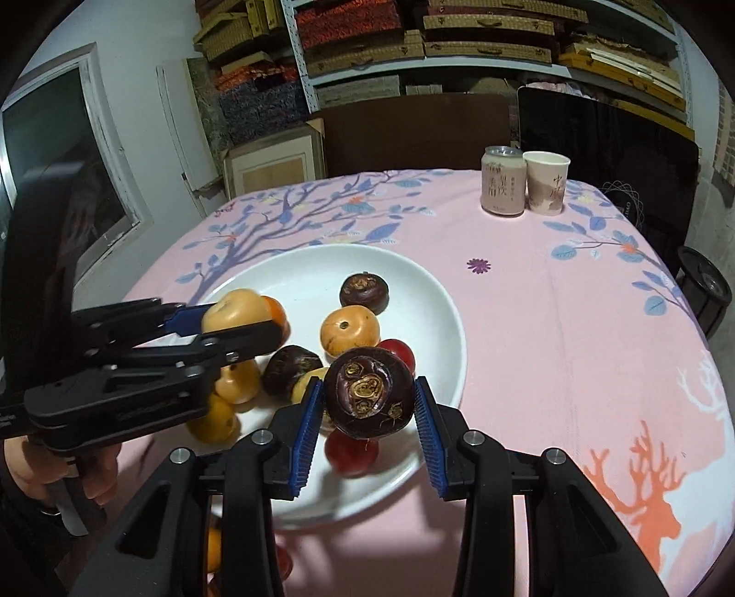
**Question:** So how far away from us is the spot at (248,308) in this picture (inches)?
**Answer:** By my estimate, the spot at (248,308) is 5.9 inches from the camera.

**Question:** Looking at this photo, what's the depth of the dark chestnut at (370,397) (inches)?
**Answer:** The camera is separated from the dark chestnut at (370,397) by 4.2 inches.

**Question:** How far from the camera would you say the spot at (228,104) is (inches)?
**Answer:** Looking through the camera, the spot at (228,104) is about 45.3 inches away.

**Question:** If you measured from the camera, would the spot at (268,476) or the spot at (262,363) be closer?
**Answer:** Between the spot at (262,363) and the spot at (268,476), the nearer to the camera turns out to be the spot at (268,476).

**Question:** Estimate the distance that separates the spot at (166,156) and the dark chestnut at (370,397). [inches]
**Answer:** In the real scene, the spot at (166,156) and the dark chestnut at (370,397) are separated by 63.3 inches, point to point.

**Question:** From the camera's point of view, is the spot at (166,156) more than 20 inches away? Return a boolean.
**Answer:** true

